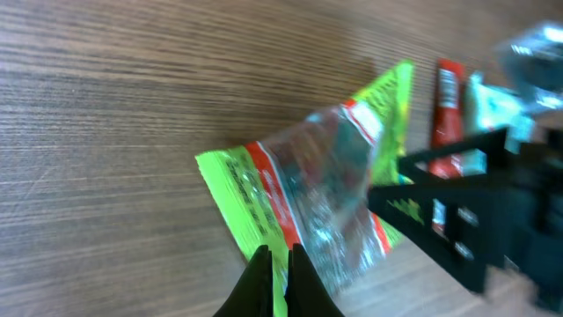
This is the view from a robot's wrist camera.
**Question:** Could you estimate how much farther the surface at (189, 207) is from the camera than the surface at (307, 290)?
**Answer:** 9.4cm

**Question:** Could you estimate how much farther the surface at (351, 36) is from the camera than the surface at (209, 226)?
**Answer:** 3.3cm

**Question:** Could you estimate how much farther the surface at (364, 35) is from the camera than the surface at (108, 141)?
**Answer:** 7.0cm

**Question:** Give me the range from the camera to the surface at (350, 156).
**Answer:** 18.8cm

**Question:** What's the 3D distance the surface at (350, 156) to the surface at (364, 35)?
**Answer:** 9.0cm

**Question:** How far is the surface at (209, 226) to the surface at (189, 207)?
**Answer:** 1.7cm

